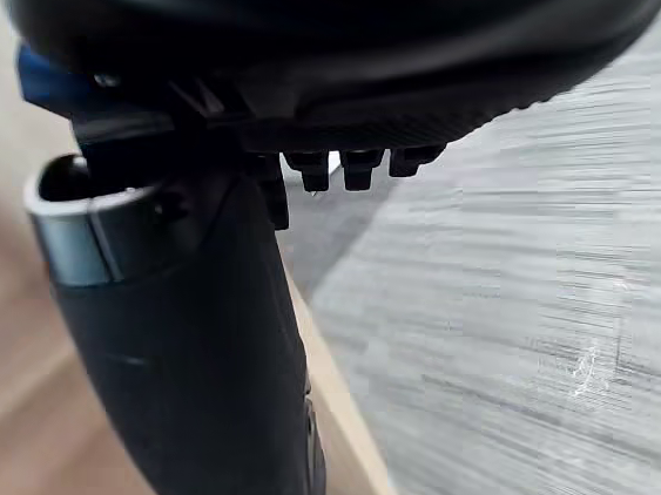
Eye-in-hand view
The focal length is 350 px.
Operator: Camera-to-pixel (607, 232) range? No need to be exact.
Robot: 90 cm
Operator: Tell me whether pixel (450, 438) is closer to the camera than pixel (372, 359). Write 1 for yes and 0 for no.
Robot: 1
Operator: Distance from camera: which is greater, pixel (309, 465) or pixel (478, 228)?
Robot: pixel (478, 228)
Operator: Pixel (608, 420) — depth? No need to be exact.
Robot: 60 cm
Operator: What is the distance between pixel (372, 359) and pixel (478, 228), measured point to point? No need to be exact.
Robot: 53 cm
Operator: Compute the depth of pixel (422, 262) in camera coordinates. No need to be exact.
Robot: 106 cm
Operator: Straight-line distance, pixel (422, 262) to pixel (450, 438)? No need to be exact.
Robot: 50 cm
